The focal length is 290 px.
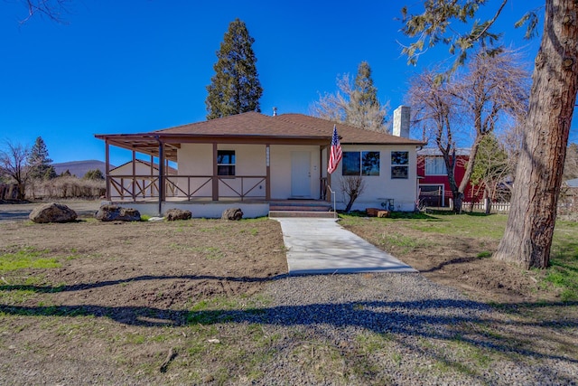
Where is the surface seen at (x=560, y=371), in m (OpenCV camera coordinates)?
(1.87, 1.23, 2.03)

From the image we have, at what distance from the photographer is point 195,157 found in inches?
511

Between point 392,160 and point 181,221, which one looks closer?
point 181,221

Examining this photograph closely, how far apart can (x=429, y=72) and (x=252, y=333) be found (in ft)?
54.3

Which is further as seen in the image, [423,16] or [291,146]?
[291,146]

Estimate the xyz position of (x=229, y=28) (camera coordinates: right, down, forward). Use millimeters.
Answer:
(-5280, -14671, 26234)

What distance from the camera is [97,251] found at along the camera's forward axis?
17.4ft

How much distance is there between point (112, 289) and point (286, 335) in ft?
7.35

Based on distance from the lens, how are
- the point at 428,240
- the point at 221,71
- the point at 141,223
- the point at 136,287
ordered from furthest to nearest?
the point at 221,71 → the point at 141,223 → the point at 428,240 → the point at 136,287

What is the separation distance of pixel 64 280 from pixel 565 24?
739 cm

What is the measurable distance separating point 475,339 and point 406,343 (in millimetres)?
600

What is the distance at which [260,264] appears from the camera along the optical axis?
4.47m

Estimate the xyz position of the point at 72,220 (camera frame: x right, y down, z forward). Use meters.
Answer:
(-7.04, 0.88, 9.57)

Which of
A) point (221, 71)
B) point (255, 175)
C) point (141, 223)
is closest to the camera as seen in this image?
point (141, 223)

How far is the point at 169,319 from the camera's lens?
2711 mm

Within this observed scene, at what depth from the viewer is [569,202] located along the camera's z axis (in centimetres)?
1245

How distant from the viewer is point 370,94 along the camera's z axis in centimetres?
2820

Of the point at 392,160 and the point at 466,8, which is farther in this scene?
the point at 392,160

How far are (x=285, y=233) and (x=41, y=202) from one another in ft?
72.5

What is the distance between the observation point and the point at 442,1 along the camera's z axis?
6641 millimetres

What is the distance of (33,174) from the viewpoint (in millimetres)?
24609

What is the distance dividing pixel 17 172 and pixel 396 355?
28911 mm

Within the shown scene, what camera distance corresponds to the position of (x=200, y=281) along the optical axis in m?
3.62
